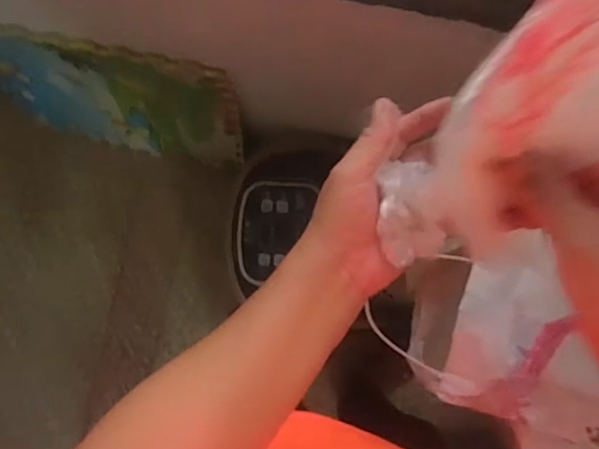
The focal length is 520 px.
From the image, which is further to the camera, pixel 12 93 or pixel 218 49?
pixel 12 93

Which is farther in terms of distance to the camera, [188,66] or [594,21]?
[188,66]

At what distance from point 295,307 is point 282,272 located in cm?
2.7

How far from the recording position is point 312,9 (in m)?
0.77

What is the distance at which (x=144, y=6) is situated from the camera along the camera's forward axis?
717 millimetres

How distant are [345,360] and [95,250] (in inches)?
25.90

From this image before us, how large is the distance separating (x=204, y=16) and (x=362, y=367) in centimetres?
78.8

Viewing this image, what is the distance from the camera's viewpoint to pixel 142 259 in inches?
49.21

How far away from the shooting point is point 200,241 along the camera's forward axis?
1.24 meters

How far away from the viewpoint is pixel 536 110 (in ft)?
0.85

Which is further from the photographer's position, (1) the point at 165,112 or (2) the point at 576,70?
(1) the point at 165,112

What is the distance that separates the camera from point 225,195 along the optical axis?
3.979ft

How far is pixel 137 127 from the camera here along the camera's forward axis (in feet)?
3.70

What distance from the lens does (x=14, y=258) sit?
4.091 ft

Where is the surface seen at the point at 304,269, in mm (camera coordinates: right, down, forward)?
(3, 30, 346)

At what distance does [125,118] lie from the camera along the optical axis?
3.605ft

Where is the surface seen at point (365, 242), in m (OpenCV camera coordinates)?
(0.043, 0.011, 0.354)

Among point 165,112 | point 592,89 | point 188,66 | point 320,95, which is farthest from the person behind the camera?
point 165,112

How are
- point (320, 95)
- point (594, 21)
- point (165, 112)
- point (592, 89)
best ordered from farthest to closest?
point (165, 112) → point (320, 95) → point (592, 89) → point (594, 21)

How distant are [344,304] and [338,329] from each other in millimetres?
17

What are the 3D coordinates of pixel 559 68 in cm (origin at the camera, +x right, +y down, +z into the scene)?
(11.3, -6.9, 23.5)

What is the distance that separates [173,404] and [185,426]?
1.4 cm

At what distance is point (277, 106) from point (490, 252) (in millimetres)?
570
